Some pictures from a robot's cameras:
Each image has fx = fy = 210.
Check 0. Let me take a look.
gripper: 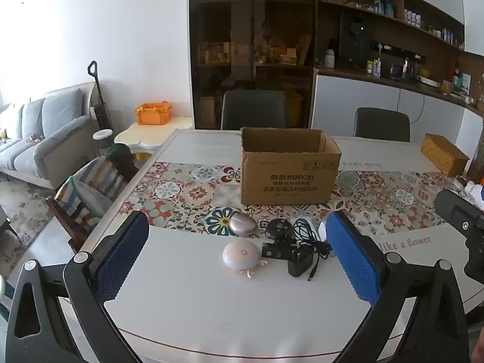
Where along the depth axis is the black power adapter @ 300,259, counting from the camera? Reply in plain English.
329 mm, roughly.
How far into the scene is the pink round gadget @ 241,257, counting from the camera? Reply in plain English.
It's 357 mm away.
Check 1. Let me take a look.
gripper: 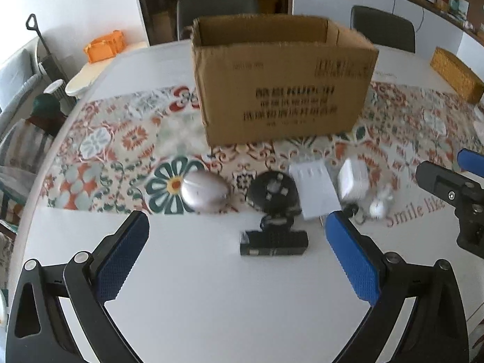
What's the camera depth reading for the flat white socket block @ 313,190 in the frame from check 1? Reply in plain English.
Close to 241 mm.
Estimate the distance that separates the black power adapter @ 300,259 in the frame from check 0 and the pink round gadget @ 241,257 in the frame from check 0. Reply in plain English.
About 107 mm, straight-line.
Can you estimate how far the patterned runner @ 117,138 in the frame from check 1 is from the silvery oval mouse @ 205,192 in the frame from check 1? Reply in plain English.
I'd say 217 mm.
